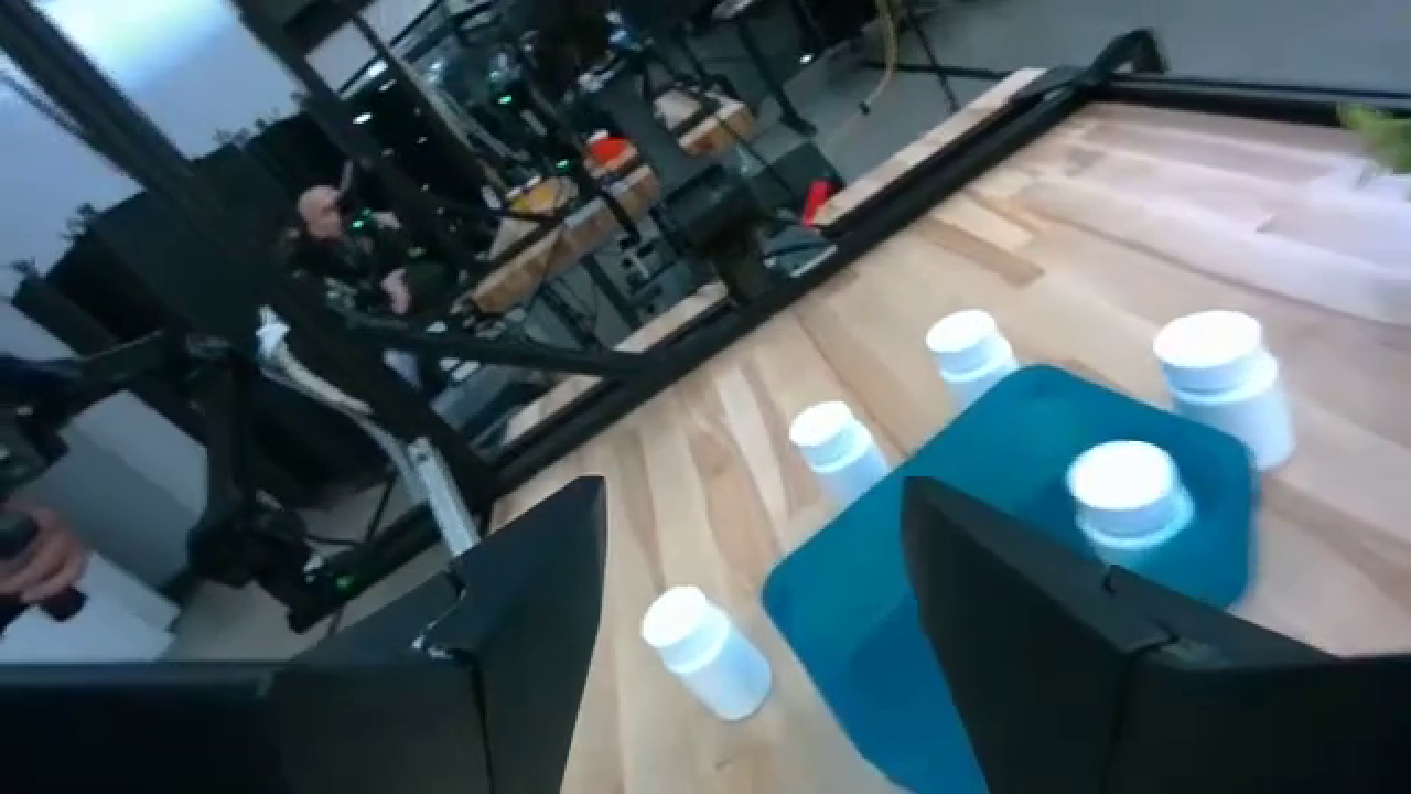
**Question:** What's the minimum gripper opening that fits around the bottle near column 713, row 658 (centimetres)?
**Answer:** 3.8 centimetres

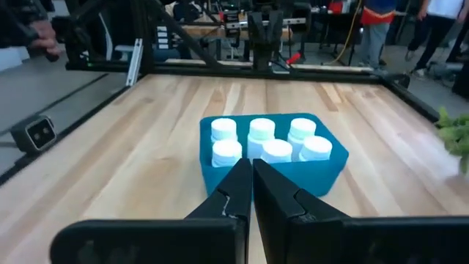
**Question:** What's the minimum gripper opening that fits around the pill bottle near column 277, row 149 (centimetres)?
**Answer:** 3.5 centimetres

